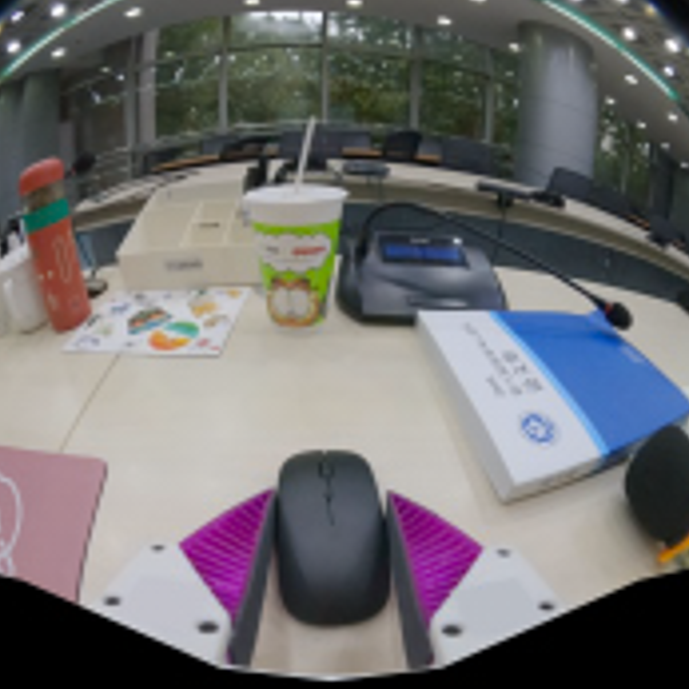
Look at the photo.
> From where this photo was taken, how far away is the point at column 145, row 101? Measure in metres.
3.405 m
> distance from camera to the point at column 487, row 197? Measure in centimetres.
138.9 cm
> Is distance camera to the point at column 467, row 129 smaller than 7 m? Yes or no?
yes
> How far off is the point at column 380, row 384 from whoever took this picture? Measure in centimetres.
29.0 cm
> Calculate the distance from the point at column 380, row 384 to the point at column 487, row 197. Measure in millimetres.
1448 mm
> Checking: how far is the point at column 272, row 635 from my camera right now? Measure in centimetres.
12.4 cm
